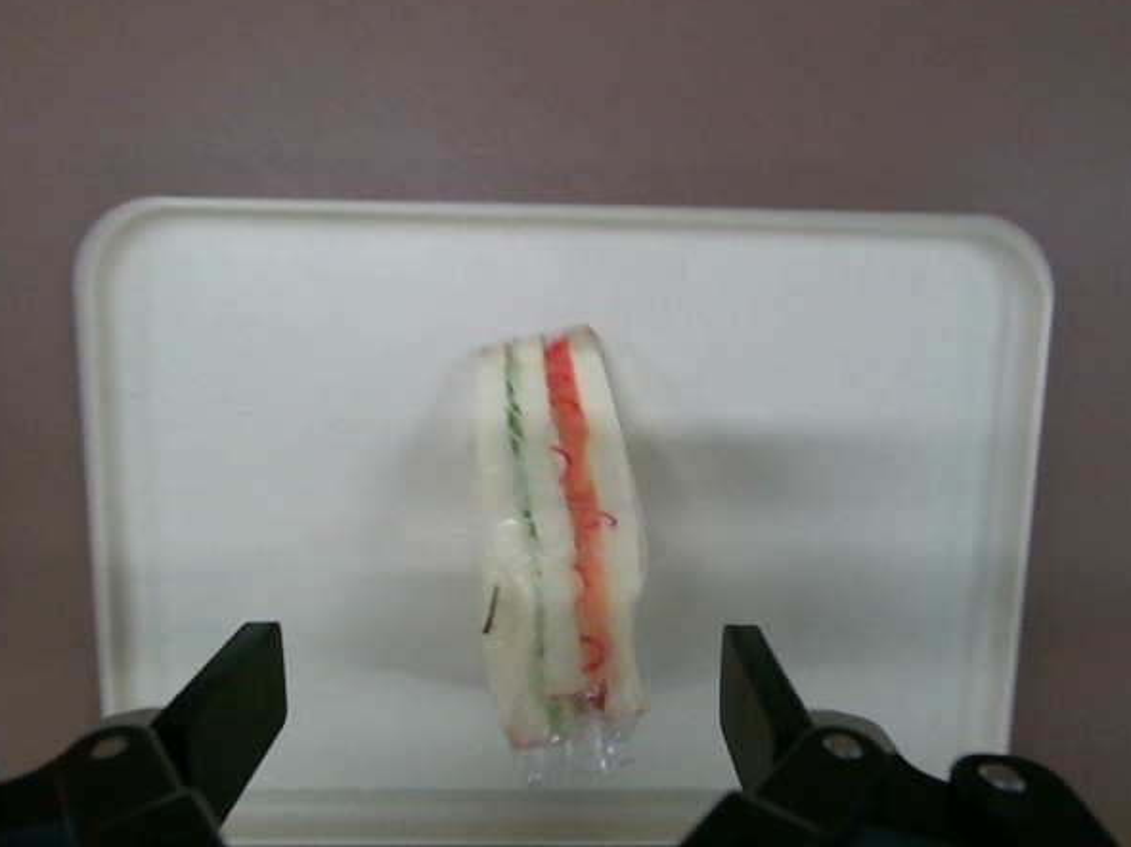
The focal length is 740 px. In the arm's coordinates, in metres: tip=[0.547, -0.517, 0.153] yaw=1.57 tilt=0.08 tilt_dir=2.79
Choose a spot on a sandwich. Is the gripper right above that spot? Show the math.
Sandwich: at (559, 542)
Going straight down, the gripper lands at: (518, 539)
Gap right in the image ≈ 0.013 m
Gap up in the image ≈ -0.001 m
Image right, in the arm's axes = (cos(yaw), sin(yaw)) = (cos(1.57), sin(1.57)) = (0.001, 1.000)
Image up, in the arm's axes = (-sin(yaw), cos(yaw)) = (-1.000, 0.001)
Move = gap right · image right + gap up · image up = 0.013 · (0.001, 1.000) + (-0.001) · (-1.000, 0.001) = (0.001, 0.013) m
Target = tip + move = (0.547, -0.517) + (0.001, 0.013) = (0.548, -0.504) m
Length of the move = √(0.001² + 0.013²) = 0.013 m
Lined up (within 0.02 m)? 0.013 < 0.02, so yes
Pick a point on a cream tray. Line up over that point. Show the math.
Cream tray: at (236, 408)
Going straight down, the gripper lands at: (518, 539)
Gap right in the image ≈ -0.114 m
Gap up in the image ≈ 0.038 m
Image right, in the arm's axes = (cos(yaw), sin(yaw)) = (cos(1.57), sin(1.57)) = (0.001, 1.000)
Image up, in the arm's axes = (-sin(yaw), cos(yaw)) = (-1.000, 0.001)
Move = gap right · image right + gap up · image up = -0.114 · (0.001, 1.000) + 0.038 · (-1.000, 0.001) = (-0.038, -0.114) m
Target = tip + move = (0.547, -0.517) + (-0.038, -0.114) = (0.509, -0.631) m
Length of the move = √((-0.038)² + (-0.114)²) = 0.120 m
Lined up to begin with (within 0.02 m)? 0.120 ≥ 0.02, so no
